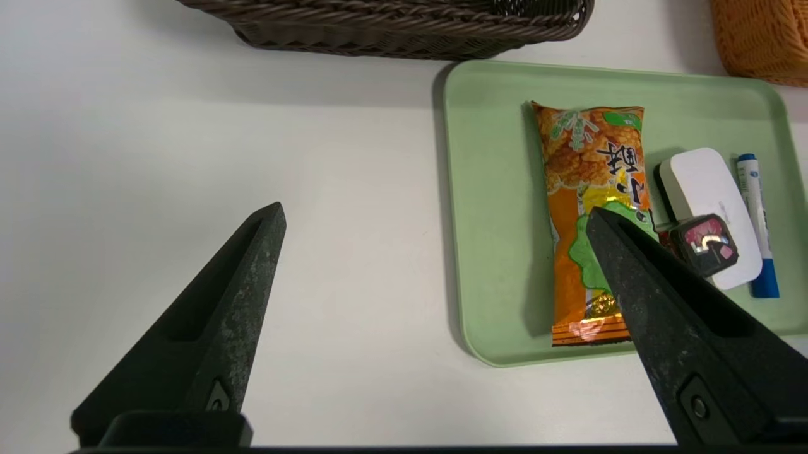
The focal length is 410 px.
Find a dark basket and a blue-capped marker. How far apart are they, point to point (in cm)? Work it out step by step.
Dark basket: pixel (405, 29), depth ≈ 27.2 cm
Blue-capped marker: pixel (764, 284), depth ≈ 38.5 cm
Difference in the image plane ≈ 39.1 cm
Depth difference = 38.5 − 27.2 = 11.3 cm
Distance = √(difference in the image plane² + depth difference²) = √(39.1² + 11.3²) = 40.7 cm
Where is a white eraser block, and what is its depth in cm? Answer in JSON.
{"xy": [702, 191], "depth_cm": 36.6}
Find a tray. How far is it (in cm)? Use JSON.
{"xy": [722, 114], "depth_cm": 42.5}
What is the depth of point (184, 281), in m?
0.301
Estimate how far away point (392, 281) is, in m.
0.330
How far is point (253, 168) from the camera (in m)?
0.325
